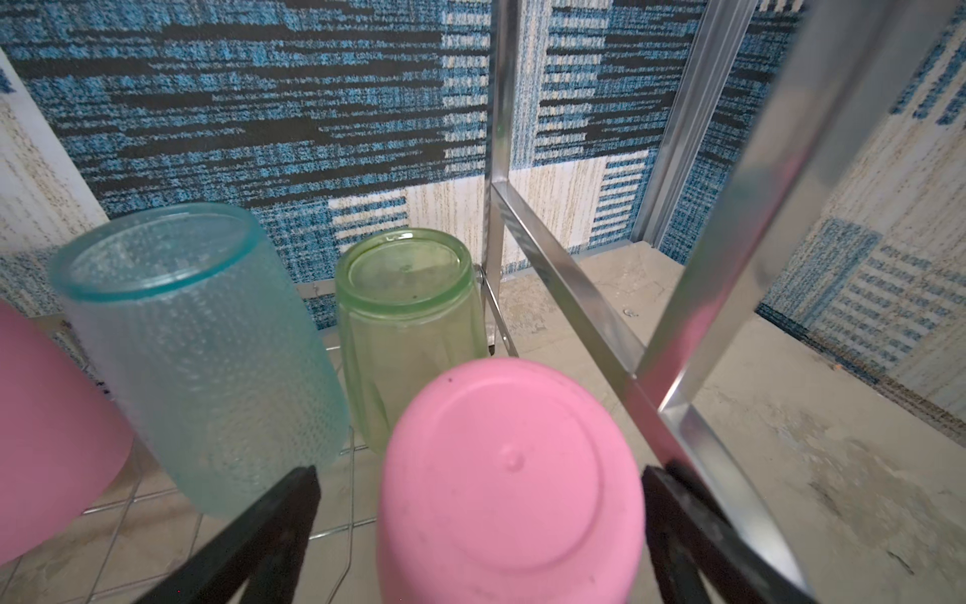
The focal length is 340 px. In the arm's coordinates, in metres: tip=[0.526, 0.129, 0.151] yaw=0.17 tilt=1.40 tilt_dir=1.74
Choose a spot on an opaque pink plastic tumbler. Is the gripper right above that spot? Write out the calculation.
Opaque pink plastic tumbler: pixel (511, 498)
Where the gripper would land: (474, 492)
Error right in the image ≈ 0.008 m
Error up in the image ≈ -0.013 m
Image right, in the arm's axes = (cos(yaw), sin(yaw)) = (cos(0.17), sin(0.17)) = (0.986, 0.169)
Image up, in the arm's axes = (-sin(yaw), cos(yaw)) = (-0.169, 0.986)
Move = error right × image right + error up × image up = 0.008 × (0.986, 0.169) + (-0.013) × (-0.169, 0.986) = (0.010, -0.011) m
Target = tip + move = (0.526, 0.129) + (0.010, -0.011) = (0.536, 0.118) m
Distance to move = √(0.010² + (-0.011)²) = 0.015 m
Lined up (within 0.02 m)? 0.015 < 0.02, so yes
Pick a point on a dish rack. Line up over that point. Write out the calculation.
Dish rack: pixel (863, 43)
Where the gripper would land: (474, 492)
Error right in the image ≈ 0.054 m
Error up in the image ≈ 0.011 m
Image right, in the arm's axes = (cos(yaw), sin(yaw)) = (cos(0.17), sin(0.17)) = (0.986, 0.169)
Image up, in the arm's axes = (-sin(yaw), cos(yaw)) = (-0.169, 0.986)
Move = error right × image right + error up × image up = 0.054 × (0.986, 0.169) + 0.011 × (-0.169, 0.986) = (0.051, 0.020) m
Target = tip + move = (0.526, 0.129) + (0.051, 0.020) = (0.577, 0.149) m
Distance to move = √(0.051² + 0.020²) = 0.055 m
Lined up to begin with (within 0.02 m)? 0.055 ≥ 0.02, so no
